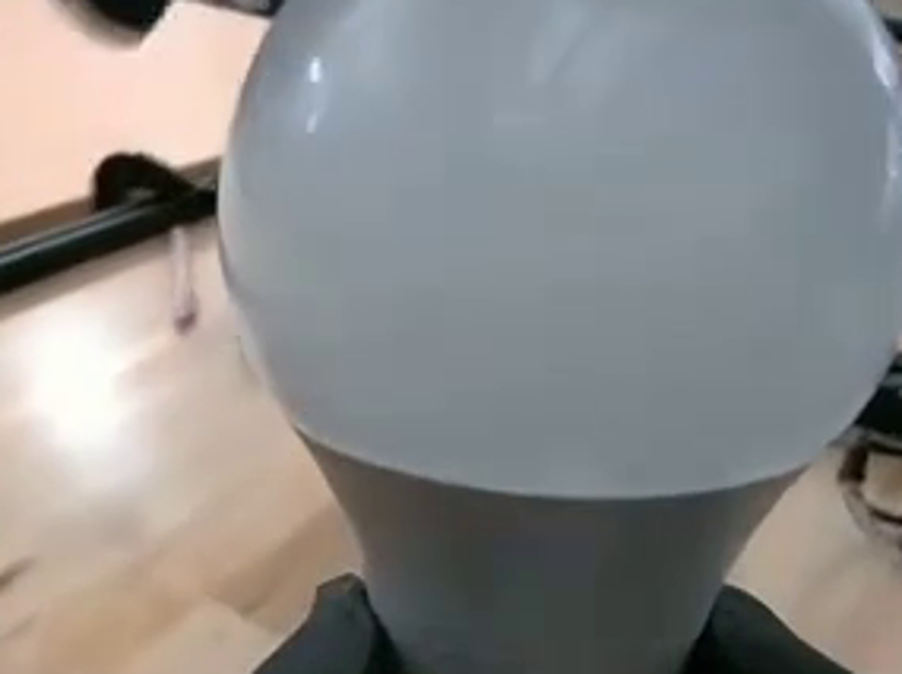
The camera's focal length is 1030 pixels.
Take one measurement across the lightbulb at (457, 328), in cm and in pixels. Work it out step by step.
Actual span ≈ 5.0 cm
Endpoints: (220, 210), (784, 490)
Span in the image = √((784 - 220)² + (490 - 210)²) = 630 px
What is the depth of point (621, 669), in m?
0.090
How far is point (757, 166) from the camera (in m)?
0.069
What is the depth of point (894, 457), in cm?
57.7
